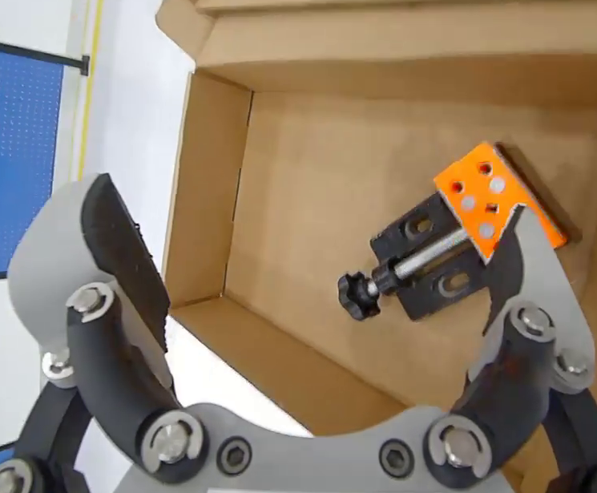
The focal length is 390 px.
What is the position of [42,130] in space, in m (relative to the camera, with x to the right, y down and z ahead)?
(-1.697, -0.759, 2.462)

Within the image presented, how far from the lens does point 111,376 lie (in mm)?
72

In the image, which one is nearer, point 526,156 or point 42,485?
point 42,485

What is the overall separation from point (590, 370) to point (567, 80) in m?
0.13

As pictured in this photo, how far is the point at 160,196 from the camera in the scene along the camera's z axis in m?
1.91

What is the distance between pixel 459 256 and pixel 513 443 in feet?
0.51

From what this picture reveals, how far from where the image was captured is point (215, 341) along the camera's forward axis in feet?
1.04

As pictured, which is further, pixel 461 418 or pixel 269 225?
pixel 269 225

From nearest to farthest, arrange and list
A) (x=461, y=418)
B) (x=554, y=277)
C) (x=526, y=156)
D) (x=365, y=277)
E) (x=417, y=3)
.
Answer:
(x=461, y=418) < (x=554, y=277) < (x=417, y=3) < (x=526, y=156) < (x=365, y=277)

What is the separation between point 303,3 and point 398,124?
0.10 meters

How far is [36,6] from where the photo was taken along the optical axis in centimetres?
212.3

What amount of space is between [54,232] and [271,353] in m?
0.24

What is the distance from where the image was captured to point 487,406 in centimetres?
7.1

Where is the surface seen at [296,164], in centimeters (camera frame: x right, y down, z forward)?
(-0.1, -6.7, 31.5)

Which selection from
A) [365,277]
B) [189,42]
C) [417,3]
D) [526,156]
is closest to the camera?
[417,3]

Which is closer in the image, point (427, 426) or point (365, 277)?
point (427, 426)

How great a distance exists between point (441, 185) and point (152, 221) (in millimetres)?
1973

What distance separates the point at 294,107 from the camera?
0.31 meters

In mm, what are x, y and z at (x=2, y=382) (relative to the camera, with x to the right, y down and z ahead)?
(-2125, 976, 2862)

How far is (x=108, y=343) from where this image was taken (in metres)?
0.07

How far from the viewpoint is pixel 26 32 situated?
7.062 feet

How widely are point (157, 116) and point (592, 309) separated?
201.2 cm

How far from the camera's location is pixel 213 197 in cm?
35.3
